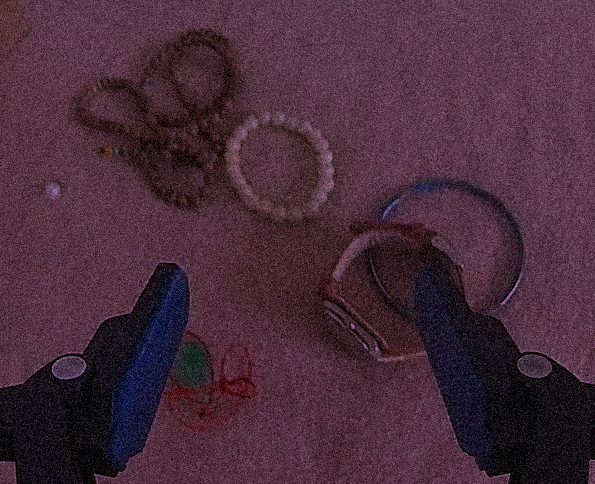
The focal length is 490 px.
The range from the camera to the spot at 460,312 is 0.097 meters.
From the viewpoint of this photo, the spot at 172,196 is 0.235 meters away.
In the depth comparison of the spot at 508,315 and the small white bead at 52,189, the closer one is the spot at 508,315.
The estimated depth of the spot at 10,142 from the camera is 0.268 meters.
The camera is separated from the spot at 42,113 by 0.275 meters.
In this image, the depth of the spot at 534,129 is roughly 0.224 meters.
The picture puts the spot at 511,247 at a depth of 0.201 meters.
